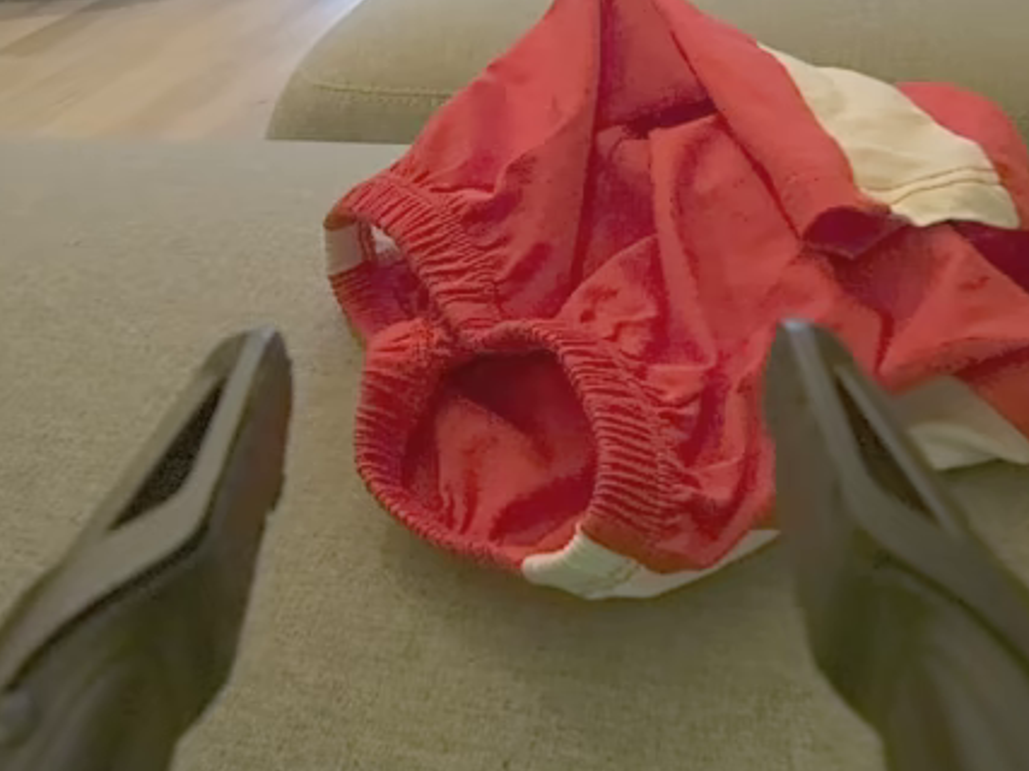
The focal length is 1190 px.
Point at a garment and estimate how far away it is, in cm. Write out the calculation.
Pixel: (671, 184)
Edges: (367, 364), (1019, 142)
Apparent span = sqrt((1019 - 367)**2 + (364 - 142)**2) = 689 px
True span ~ 19.2 cm
Distance from the camera = focal length * true span / apparent span = 1190 * 19.2 / 689 = 33.2 cm
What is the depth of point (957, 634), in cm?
7.5
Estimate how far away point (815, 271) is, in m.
0.299
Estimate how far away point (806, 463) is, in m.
0.094
